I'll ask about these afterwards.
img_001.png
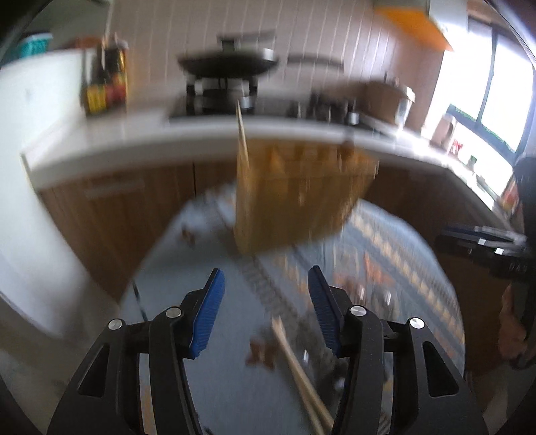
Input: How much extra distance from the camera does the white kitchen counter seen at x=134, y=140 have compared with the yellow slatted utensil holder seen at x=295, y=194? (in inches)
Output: about 2.1 inches
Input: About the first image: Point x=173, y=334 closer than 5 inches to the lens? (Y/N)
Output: Y
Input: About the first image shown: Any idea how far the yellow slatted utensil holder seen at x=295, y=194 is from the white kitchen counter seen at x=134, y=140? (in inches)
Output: about 11.6 inches
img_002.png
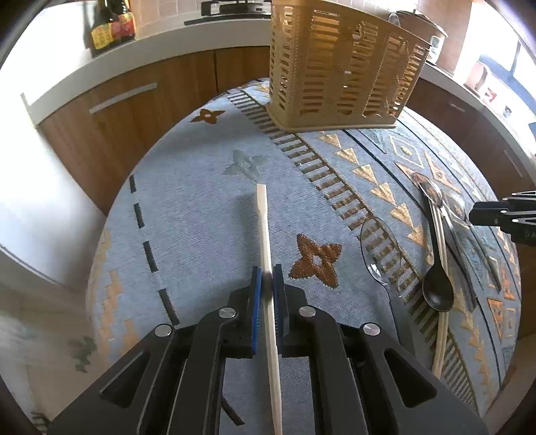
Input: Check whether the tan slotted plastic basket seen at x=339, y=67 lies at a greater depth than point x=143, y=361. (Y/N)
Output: Y
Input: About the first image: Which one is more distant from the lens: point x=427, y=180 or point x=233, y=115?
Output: point x=427, y=180
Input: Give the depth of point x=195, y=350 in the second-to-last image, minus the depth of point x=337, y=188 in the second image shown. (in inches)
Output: -4.4 inches
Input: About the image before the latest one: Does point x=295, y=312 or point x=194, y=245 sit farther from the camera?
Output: point x=194, y=245
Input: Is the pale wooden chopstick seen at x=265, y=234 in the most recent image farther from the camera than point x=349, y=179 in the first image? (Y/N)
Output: N
